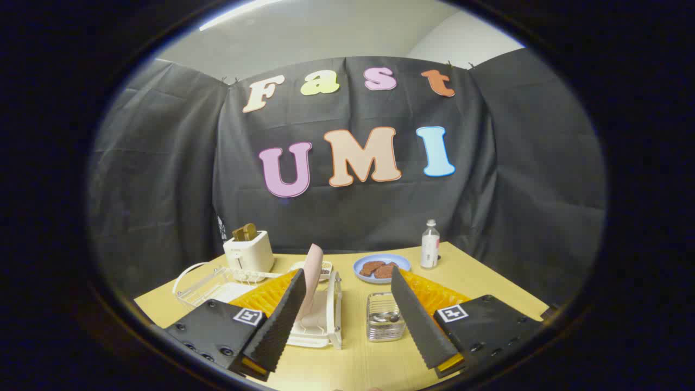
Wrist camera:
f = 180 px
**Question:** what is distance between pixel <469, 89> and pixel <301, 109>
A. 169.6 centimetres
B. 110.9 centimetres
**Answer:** B

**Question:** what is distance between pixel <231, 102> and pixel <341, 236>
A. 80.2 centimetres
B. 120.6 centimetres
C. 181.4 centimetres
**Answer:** B

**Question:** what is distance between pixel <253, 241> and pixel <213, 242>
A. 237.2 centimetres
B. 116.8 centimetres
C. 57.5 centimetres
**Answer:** C

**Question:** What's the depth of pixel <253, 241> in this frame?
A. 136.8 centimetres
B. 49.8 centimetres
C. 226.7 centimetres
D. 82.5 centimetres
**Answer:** B

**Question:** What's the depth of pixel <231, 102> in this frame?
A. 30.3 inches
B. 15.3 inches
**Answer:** A

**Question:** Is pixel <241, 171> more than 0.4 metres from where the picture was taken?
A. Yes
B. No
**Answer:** A

